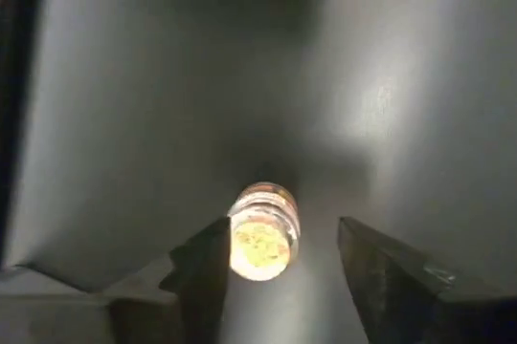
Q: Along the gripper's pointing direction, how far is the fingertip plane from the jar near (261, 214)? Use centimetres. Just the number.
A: 3.7
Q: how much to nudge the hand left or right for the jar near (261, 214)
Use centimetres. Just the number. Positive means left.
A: 0.8
